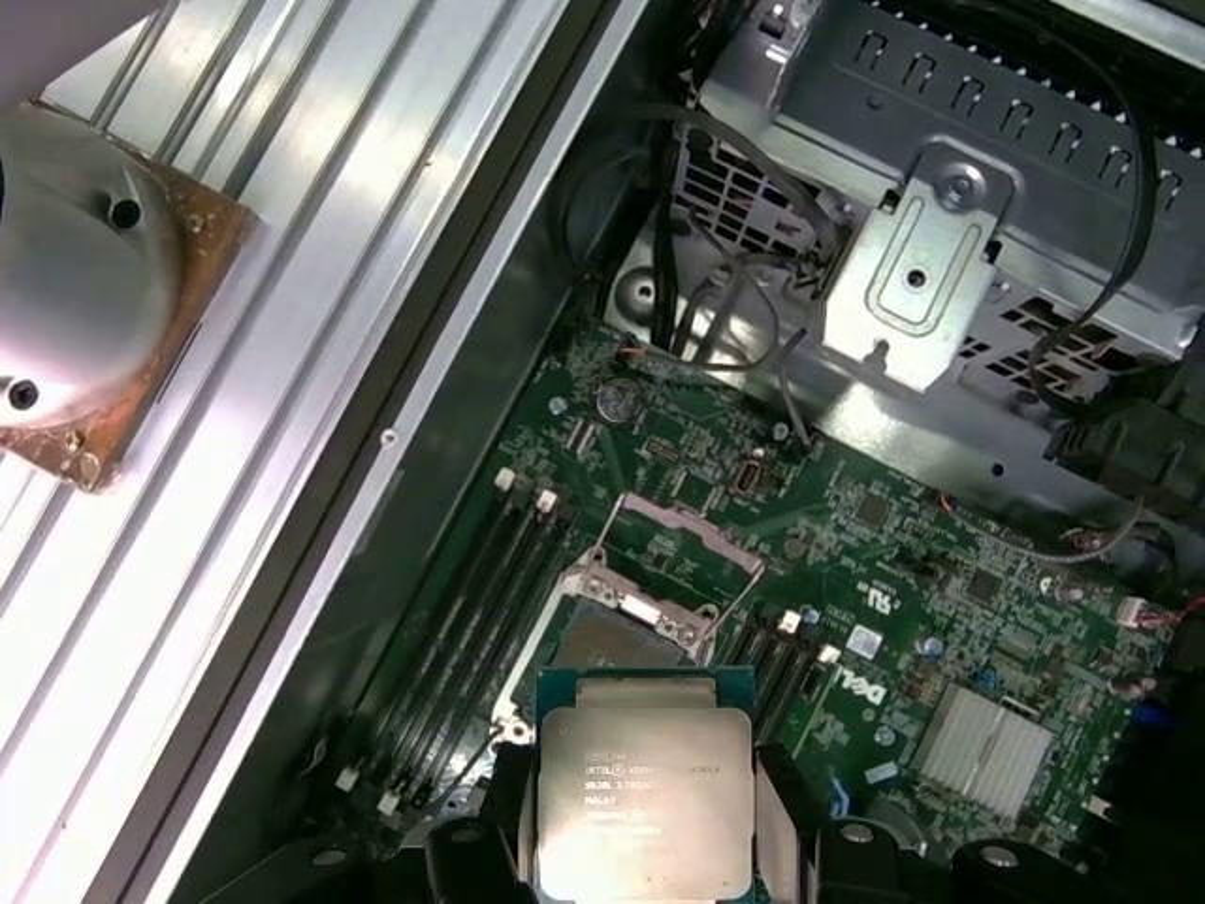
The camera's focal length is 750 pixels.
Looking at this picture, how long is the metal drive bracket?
8.2 centimetres

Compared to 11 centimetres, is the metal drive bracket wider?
no

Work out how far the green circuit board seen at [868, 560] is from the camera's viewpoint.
33.0 centimetres

